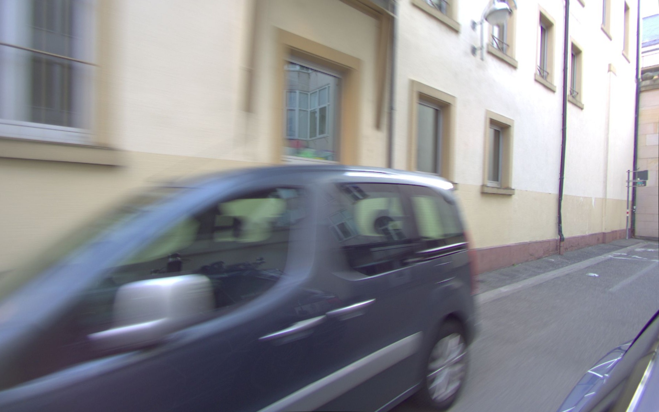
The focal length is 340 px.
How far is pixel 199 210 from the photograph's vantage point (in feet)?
4.55

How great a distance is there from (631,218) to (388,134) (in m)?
16.2

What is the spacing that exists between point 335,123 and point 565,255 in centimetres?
841

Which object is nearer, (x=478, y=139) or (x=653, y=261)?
(x=478, y=139)

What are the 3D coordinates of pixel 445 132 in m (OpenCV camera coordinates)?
(2.33, -1.30, 6.58)

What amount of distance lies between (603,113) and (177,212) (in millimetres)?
16289

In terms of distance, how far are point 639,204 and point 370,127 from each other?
18.5 m

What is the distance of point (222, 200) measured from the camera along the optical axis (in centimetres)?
153

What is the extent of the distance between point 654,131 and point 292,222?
68.2 feet

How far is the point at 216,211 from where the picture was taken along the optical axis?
4.98ft

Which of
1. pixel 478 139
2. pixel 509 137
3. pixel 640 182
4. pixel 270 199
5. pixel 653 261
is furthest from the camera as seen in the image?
pixel 640 182

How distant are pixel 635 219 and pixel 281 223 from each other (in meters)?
20.5

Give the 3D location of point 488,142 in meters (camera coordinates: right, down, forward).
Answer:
(3.56, -1.23, 7.40)

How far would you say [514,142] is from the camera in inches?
320

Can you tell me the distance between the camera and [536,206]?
916 centimetres

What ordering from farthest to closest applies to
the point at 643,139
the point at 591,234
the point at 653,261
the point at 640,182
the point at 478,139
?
the point at 643,139 > the point at 640,182 > the point at 591,234 > the point at 653,261 > the point at 478,139

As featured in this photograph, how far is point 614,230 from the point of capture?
13.7 meters

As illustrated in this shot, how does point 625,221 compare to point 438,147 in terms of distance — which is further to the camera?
point 625,221

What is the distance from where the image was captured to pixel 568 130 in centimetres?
1019

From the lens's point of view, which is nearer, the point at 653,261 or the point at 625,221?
the point at 653,261

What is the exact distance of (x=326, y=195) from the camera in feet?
6.62

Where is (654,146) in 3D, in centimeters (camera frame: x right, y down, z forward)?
(1566, -256, 1622)

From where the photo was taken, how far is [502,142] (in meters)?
8.21
